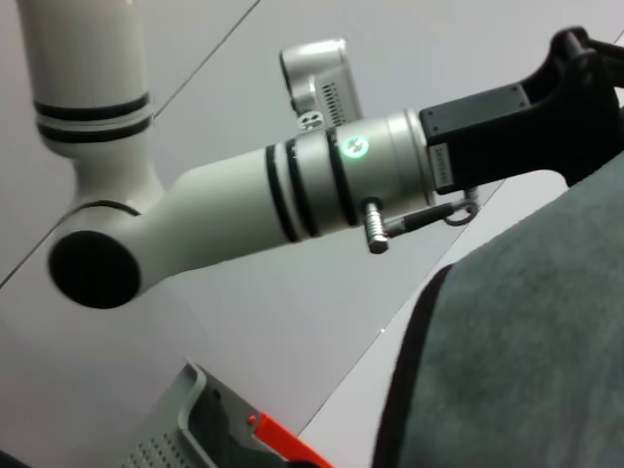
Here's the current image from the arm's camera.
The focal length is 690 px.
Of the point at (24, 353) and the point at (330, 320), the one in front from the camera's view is the point at (24, 353).
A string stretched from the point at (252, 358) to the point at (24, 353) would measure 9.9 in.
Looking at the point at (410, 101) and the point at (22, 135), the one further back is the point at (410, 101).
